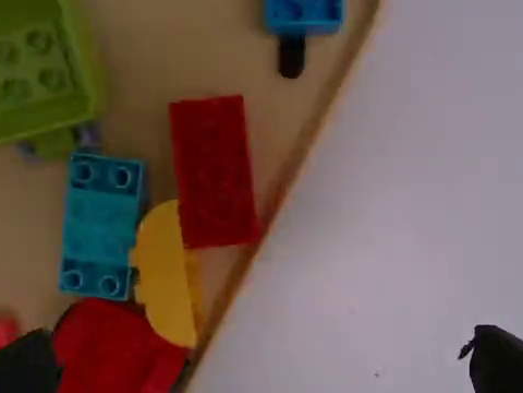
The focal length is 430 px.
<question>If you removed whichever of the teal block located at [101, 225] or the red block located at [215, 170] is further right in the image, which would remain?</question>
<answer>the teal block</answer>
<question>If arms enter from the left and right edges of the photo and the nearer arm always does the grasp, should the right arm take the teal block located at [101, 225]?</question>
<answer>no</answer>
